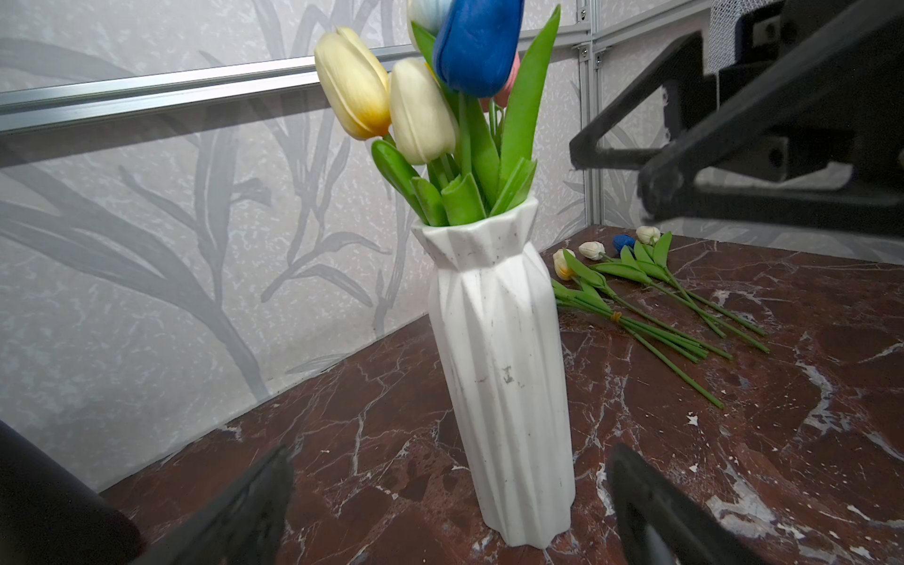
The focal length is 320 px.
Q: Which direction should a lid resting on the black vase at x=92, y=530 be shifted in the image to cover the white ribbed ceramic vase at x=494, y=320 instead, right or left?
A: right
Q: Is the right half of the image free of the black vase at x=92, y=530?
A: yes
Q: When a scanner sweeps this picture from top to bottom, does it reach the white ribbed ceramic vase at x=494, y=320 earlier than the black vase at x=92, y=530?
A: yes
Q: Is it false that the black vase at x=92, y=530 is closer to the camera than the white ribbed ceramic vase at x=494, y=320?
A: yes
